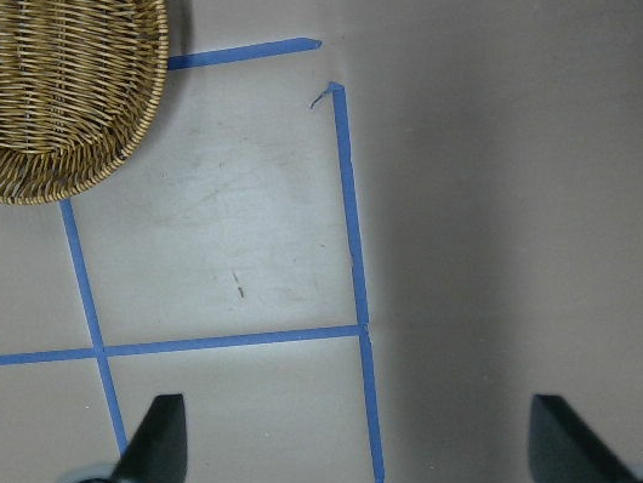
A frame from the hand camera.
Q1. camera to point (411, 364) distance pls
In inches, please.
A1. 19.2 inches

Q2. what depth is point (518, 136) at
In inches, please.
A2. 17.0 inches

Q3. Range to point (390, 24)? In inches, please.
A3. 16.3 inches

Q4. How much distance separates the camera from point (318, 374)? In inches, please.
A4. 19.4 inches

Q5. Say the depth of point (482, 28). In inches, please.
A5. 16.2 inches

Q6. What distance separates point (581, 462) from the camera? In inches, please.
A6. 4.8 inches

